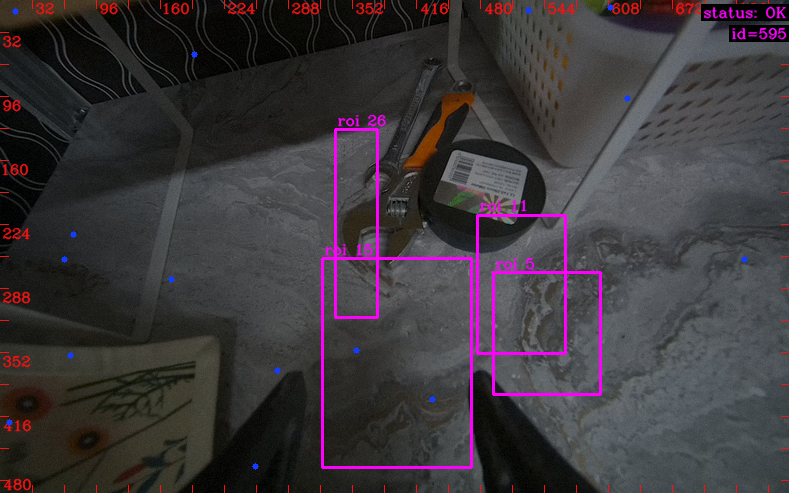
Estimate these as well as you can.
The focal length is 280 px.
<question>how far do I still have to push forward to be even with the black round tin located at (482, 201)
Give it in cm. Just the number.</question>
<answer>10.8</answer>
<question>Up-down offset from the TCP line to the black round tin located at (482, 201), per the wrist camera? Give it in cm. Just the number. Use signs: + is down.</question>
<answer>-2.3</answer>
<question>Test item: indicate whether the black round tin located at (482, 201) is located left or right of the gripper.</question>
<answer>right</answer>
